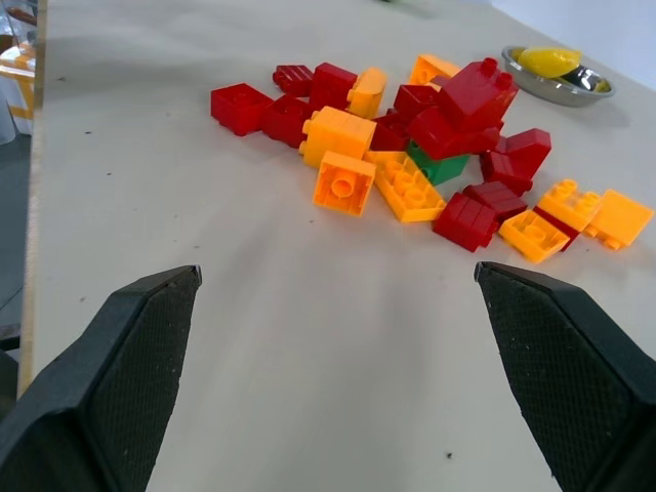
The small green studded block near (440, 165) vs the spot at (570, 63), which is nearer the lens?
the small green studded block near (440, 165)
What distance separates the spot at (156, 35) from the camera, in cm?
37.7 cm
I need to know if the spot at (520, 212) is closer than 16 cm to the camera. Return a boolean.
false
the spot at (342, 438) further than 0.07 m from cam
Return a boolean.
true
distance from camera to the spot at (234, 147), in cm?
27.2 cm
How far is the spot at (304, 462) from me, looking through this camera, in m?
0.145 m
